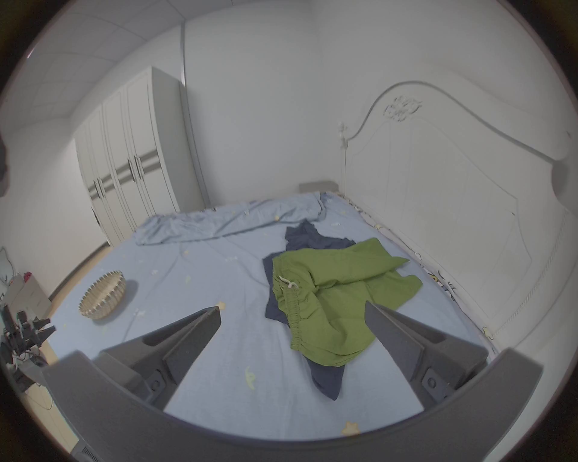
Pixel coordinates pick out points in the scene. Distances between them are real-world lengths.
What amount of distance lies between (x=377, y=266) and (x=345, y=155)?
95.2 cm

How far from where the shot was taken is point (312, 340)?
26.8 cm

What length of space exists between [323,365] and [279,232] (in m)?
0.622

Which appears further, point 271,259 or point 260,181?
point 260,181

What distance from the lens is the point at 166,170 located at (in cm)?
113.9

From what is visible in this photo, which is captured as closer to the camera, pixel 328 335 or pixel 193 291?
pixel 328 335

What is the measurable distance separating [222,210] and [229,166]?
0.889 metres

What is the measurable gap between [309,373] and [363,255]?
0.385 meters

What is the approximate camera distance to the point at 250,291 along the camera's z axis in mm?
476

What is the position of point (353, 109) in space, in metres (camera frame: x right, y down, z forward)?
(0.413, -0.774, 0.790)

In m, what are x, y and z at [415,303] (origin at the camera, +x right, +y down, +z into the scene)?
(0.356, 0.204, 0.336)

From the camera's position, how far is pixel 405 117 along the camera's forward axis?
0.410m

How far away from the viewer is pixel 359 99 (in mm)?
678

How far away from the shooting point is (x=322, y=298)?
1.304ft

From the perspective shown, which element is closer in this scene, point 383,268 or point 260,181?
point 383,268

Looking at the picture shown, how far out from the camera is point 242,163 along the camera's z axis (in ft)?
5.361

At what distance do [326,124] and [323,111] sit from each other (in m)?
0.166

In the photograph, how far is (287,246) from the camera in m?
0.648

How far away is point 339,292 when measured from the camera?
0.406m

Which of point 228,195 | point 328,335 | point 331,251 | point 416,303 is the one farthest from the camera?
point 228,195

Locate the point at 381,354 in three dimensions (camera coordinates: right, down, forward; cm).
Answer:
(20.4, 27.2, 25.3)

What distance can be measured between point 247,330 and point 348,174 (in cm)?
114.5

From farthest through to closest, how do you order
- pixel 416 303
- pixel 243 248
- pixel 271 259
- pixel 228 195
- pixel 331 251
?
pixel 228 195
pixel 243 248
pixel 271 259
pixel 331 251
pixel 416 303
